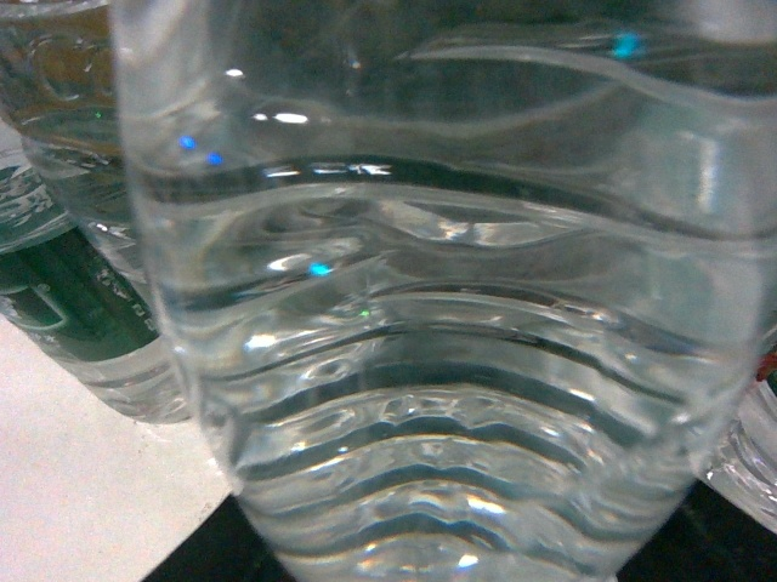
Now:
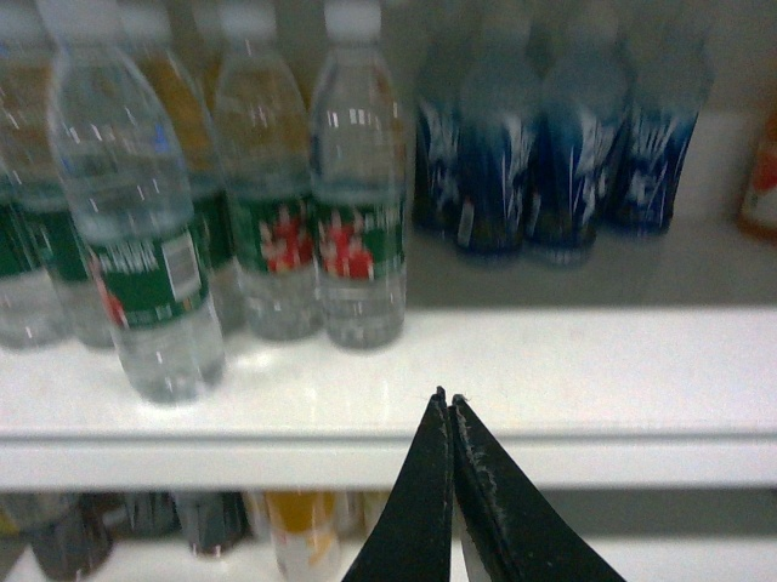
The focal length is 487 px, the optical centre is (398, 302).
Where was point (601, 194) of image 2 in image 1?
out of view
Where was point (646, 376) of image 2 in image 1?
out of view
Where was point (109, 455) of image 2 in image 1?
out of view
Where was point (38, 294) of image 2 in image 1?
[175, 366]
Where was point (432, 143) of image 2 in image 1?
out of view
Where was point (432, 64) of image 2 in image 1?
out of view
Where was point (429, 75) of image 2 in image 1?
out of view
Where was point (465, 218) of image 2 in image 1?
out of view
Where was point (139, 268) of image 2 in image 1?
out of view
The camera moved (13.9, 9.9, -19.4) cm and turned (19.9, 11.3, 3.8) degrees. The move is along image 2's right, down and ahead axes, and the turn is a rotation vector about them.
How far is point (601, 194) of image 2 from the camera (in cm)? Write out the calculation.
Match in image 1: out of view, so can't triangulate
Depth by eye ≈ 48.1 cm
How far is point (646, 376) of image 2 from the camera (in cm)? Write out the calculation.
Match in image 1: out of view, so can't triangulate
Depth by eye ≈ 33.7 cm
